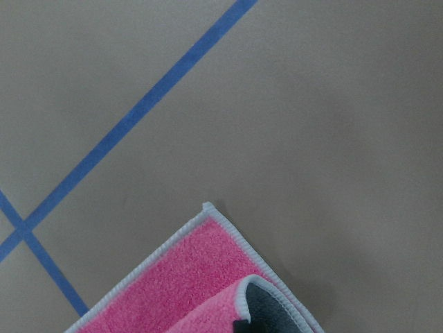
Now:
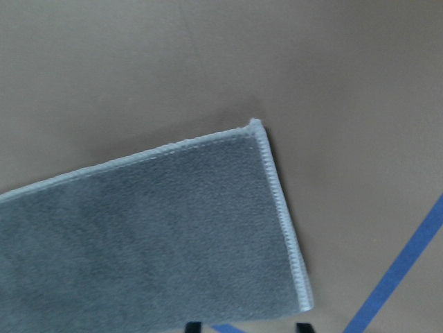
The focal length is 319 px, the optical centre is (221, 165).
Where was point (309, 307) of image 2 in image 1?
out of view
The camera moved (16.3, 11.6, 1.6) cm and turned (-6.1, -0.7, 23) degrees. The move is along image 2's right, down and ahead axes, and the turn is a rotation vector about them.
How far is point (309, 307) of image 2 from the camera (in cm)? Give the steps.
In image 1: out of view, so can't triangulate
Depth ≈ 20.5 cm
